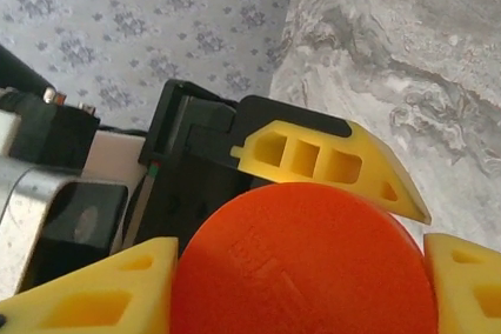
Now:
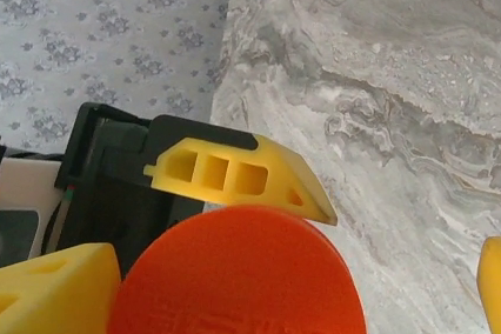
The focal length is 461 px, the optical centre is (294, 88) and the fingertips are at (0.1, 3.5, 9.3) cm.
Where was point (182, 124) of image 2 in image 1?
[272, 106]
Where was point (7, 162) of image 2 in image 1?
[100, 135]
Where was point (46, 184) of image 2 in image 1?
[132, 158]
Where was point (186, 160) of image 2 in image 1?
[275, 144]
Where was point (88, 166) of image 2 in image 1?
[174, 143]
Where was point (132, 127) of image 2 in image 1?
[219, 106]
